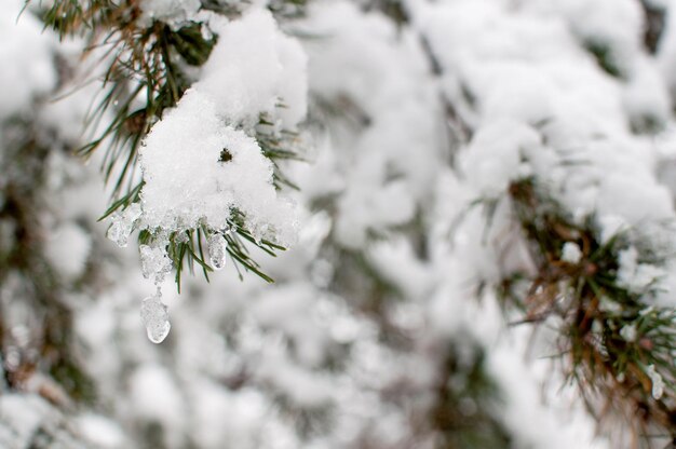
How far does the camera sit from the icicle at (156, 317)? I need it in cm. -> The icicle at (156, 317) sits about 23.2 cm away.
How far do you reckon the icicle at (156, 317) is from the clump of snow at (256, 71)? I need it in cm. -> 9.7 cm or so.
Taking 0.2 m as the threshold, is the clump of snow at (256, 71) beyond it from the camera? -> Yes
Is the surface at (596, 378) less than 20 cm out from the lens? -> No
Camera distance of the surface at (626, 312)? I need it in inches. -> Estimated at 11.5 in.
